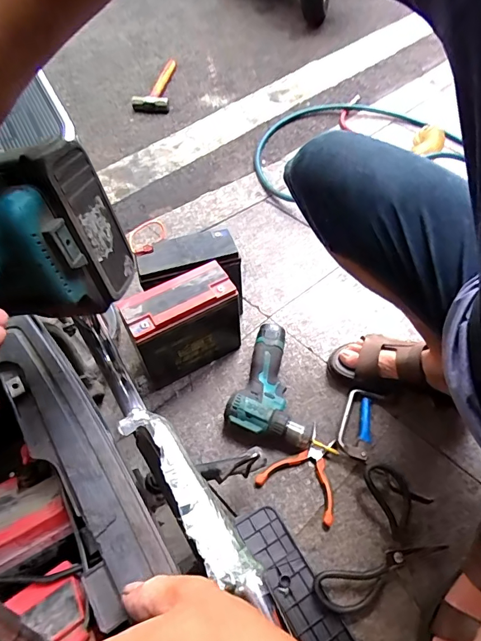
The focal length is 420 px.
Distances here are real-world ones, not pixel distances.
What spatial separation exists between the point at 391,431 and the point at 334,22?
5.773ft

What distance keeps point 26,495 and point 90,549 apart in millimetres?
92

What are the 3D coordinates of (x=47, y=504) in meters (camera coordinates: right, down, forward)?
(-0.161, 0.153, 0.347)

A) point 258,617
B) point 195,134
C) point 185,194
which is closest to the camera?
point 258,617

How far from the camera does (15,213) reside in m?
0.230

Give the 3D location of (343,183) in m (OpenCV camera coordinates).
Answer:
(0.123, -0.164, 0.498)

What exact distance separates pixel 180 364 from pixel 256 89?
118.2 cm

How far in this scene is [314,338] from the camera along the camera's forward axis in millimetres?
807

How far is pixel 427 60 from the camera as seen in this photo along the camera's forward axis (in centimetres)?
159.2

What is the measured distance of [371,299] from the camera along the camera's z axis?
86.7cm

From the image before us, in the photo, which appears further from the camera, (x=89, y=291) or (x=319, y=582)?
(x=319, y=582)

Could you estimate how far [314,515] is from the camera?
2.033ft

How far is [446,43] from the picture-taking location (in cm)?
23.3

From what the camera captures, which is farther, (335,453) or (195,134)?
(195,134)

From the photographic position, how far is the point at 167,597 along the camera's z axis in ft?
0.755

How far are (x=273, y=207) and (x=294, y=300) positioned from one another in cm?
33.6

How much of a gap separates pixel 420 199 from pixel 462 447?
1.390 ft

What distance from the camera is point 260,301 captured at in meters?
0.860

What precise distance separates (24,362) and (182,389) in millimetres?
407

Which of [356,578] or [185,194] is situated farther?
[185,194]

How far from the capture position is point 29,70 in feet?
0.672

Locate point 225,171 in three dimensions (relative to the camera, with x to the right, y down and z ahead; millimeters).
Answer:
(-43, -429, 1205)

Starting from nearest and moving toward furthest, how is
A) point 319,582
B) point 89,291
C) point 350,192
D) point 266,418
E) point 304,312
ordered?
point 89,291 < point 350,192 < point 319,582 < point 266,418 < point 304,312
